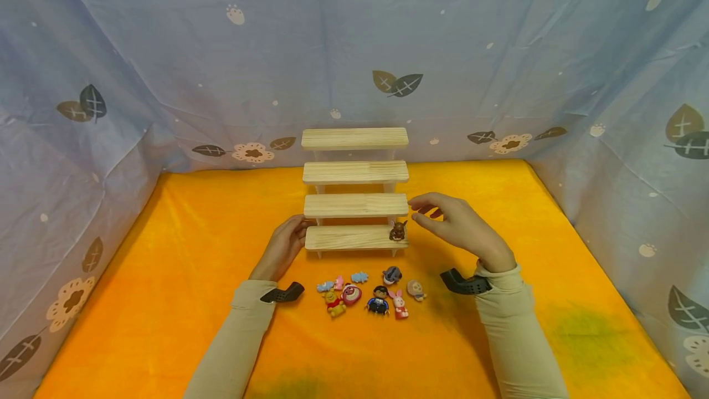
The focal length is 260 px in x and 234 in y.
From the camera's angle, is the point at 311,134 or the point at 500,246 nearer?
the point at 500,246

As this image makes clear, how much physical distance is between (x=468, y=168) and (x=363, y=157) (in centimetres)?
28.3

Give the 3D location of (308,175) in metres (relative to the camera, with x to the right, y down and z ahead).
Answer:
(-0.084, -0.050, 0.484)

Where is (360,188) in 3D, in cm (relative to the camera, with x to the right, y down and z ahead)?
(1.9, -3.3, 67.1)

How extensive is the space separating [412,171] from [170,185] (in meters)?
0.621

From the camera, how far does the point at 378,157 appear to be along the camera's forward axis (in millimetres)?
650

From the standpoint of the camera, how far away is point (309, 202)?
0.497 m

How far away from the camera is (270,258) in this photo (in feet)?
1.517

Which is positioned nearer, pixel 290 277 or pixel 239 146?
pixel 290 277

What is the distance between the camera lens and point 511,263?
0.346 meters

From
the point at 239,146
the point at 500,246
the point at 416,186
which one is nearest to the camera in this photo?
the point at 500,246

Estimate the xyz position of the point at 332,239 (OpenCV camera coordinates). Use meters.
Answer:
(-0.039, 0.083, 0.493)

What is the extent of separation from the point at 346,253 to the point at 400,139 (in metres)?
0.272

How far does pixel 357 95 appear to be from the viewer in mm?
488

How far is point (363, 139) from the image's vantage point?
48.8 centimetres

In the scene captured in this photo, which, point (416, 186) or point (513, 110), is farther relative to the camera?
point (416, 186)

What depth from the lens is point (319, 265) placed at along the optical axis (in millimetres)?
519

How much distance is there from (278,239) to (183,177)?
0.394 m

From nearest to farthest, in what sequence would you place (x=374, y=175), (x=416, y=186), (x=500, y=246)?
1. (x=500, y=246)
2. (x=374, y=175)
3. (x=416, y=186)

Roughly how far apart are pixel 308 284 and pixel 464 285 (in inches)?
10.92

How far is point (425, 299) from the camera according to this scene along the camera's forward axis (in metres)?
0.481

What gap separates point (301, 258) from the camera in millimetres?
530

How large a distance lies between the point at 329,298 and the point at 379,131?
0.355 m
